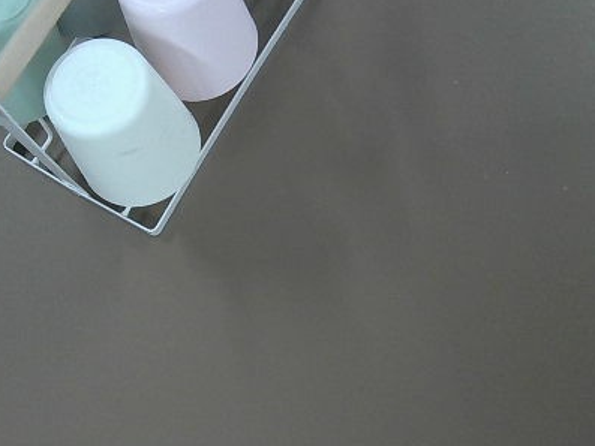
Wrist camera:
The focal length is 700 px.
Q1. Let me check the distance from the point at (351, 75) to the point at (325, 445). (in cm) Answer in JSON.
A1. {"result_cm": 26.8}

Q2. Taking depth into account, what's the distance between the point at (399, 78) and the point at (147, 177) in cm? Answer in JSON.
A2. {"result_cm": 22.7}

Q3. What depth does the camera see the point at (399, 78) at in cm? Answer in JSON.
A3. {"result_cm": 52.8}

